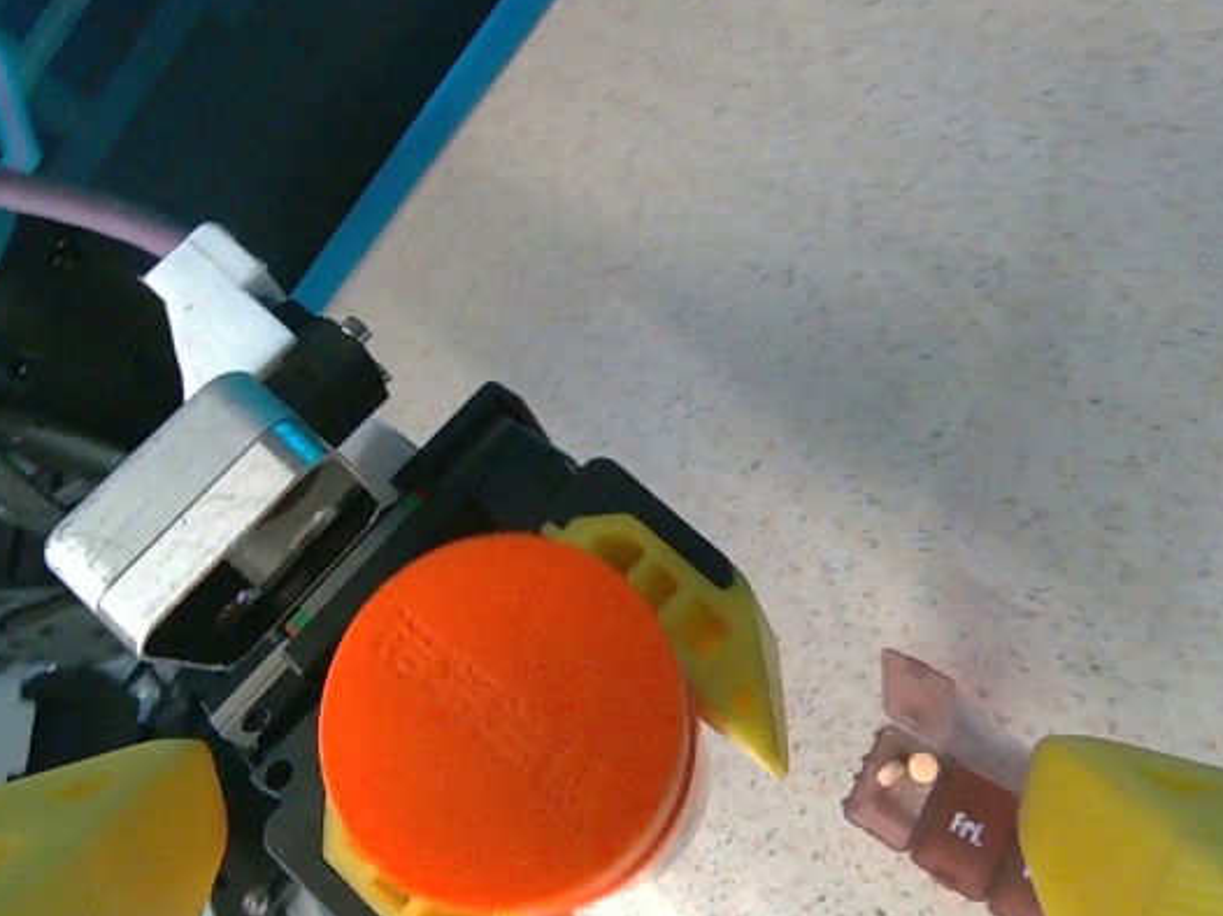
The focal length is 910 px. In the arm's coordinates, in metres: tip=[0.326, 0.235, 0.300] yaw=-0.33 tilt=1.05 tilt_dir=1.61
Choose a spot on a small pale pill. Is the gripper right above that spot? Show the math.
Small pale pill: at (924, 763)
Where the gripper would land: (1068, 873)
Offset right in the picture: about -0.037 m
Offset up in the picture: about 0.037 m
Picture right, in the arm's axes = (cos(yaw), sin(yaw)) = (cos(-0.33), sin(-0.33)) = (0.946, -0.324)
Picture up, in the arm's axes = (-sin(yaw), cos(yaw)) = (0.324, 0.946)
Move = offset right * picture right + offset up * picture up = -0.037 * (0.946, -0.324) + 0.037 * (0.324, 0.946) = (-0.023, 0.047) m
New position = tip + move = (0.326, 0.235) + (-0.023, 0.047) = (0.303, 0.282) m
Distance to move = sqrt((-0.023)^2 + 0.047^2) = 0.052 m
Lined up (within 0.02 m)? 0.052 >= 0.02, so no
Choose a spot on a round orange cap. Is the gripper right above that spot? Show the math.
Round orange cap: at (505, 726)
Where the gripper would land: (1068, 873)
Offset right in the picture: about -0.025 m
Offset up in the picture: about 0.011 m
Picture right, in the arm's axes = (cos(yaw), sin(yaw)) = (cos(-0.33), sin(-0.33)) = (0.946, -0.324)
Picture up, in the arm's axes = (-sin(yaw), cos(yaw)) = (0.324, 0.946)
Move = offset right * picture right + offset up * picture up = -0.025 * (0.946, -0.324) + 0.011 * (0.324, 0.946) = (-0.020, 0.019) m
New position = tip + move = (0.326, 0.235) + (-0.020, 0.019) = (0.306, 0.254) m
Distance to move = sqrt((-0.020)^2 + 0.019^2) = 0.028 m
Lined up (within 0.02 m)? 0.028 >= 0.02, so no
